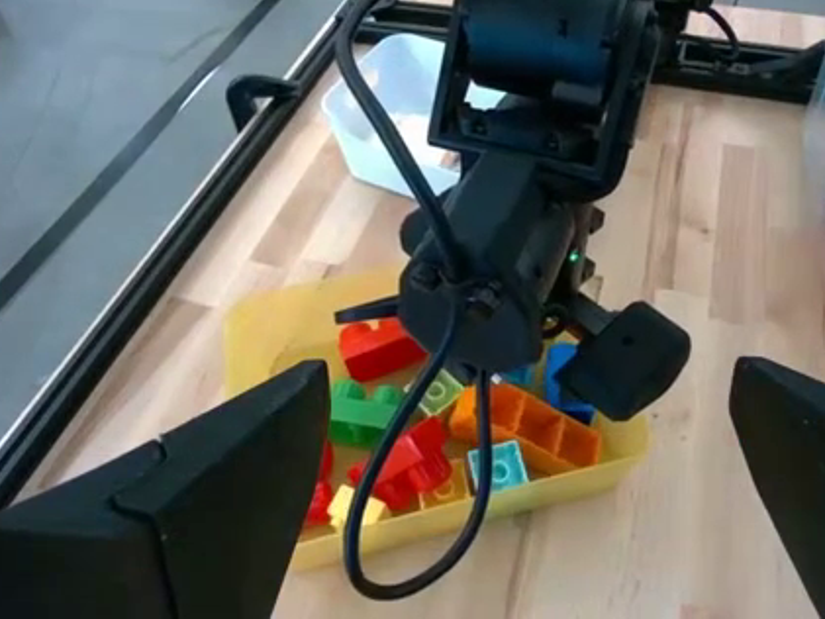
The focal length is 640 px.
1. How far to go forward till I'm level with the yellow bin located at 279,326?
34.1 centimeters forward.
2. Whether the yellow bin located at 279,326 is to the gripper's right.
no
